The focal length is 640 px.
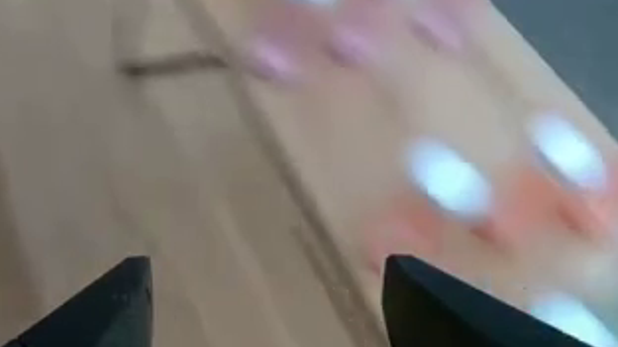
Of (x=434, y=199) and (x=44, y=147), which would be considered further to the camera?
(x=44, y=147)

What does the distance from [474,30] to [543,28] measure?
1.986 metres

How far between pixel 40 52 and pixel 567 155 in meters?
0.385

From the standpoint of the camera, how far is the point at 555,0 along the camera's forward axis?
7.769ft

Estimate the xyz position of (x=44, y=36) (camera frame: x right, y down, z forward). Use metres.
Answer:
(-0.218, -0.113, 0.503)

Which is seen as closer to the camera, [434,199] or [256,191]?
[434,199]

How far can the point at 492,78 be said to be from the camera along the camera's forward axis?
15.33 inches

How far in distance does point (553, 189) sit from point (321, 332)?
0.170 metres

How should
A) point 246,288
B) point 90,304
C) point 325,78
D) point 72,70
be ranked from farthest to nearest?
point 72,70 > point 246,288 > point 325,78 > point 90,304

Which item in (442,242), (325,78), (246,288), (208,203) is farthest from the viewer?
(208,203)

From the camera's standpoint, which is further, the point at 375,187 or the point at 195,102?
the point at 195,102

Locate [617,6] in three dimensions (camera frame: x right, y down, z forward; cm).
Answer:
(108.1, -59.4, 244.7)

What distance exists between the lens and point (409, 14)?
0.403 meters

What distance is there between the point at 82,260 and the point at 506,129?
26.8 cm

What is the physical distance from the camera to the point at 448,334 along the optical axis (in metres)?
0.086

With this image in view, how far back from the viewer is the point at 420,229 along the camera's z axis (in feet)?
1.015

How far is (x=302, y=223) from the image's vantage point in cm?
47.4

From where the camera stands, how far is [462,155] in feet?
1.132

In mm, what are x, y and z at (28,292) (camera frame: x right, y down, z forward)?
(-174, 74, 379)

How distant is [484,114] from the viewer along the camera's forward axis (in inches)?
14.56

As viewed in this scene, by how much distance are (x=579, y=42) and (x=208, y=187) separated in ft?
6.779

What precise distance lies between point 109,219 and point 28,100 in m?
0.120

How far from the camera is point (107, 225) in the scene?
42.3cm
